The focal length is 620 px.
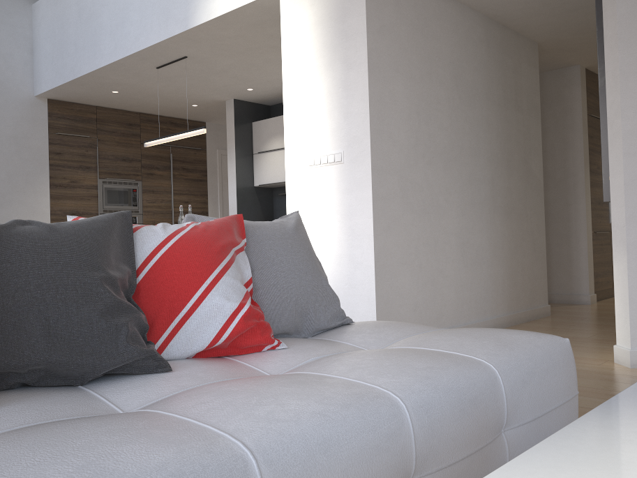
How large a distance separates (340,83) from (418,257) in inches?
49.2

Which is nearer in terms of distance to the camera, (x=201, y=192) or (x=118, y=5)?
(x=118, y=5)

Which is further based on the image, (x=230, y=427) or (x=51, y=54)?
(x=51, y=54)

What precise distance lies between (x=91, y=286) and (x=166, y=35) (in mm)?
4283

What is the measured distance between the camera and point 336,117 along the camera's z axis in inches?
155

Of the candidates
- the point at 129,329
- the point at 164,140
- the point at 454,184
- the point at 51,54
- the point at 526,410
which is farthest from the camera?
the point at 51,54

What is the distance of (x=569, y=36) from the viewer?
5493mm

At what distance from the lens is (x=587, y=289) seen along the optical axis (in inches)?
252

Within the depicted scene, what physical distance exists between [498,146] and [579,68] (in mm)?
2152

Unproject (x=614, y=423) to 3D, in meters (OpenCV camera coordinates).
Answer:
(0.44, 0.28, 0.93)

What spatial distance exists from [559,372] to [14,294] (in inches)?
58.4

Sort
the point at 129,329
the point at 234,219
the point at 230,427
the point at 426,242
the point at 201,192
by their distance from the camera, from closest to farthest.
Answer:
the point at 230,427, the point at 129,329, the point at 234,219, the point at 426,242, the point at 201,192

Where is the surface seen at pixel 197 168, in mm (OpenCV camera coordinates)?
(-1700, -987, 8663)

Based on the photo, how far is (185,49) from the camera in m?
5.52

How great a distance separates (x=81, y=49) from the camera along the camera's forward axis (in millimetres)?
6261

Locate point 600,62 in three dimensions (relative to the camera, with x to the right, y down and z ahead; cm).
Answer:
(164, -103, 357)

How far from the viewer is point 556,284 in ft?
21.8

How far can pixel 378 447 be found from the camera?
3.91 feet

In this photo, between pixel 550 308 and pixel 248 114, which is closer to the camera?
pixel 550 308

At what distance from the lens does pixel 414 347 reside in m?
1.76

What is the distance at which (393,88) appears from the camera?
3.96 metres

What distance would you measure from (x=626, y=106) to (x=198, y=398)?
304 centimetres

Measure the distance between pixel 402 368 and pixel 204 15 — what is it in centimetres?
414
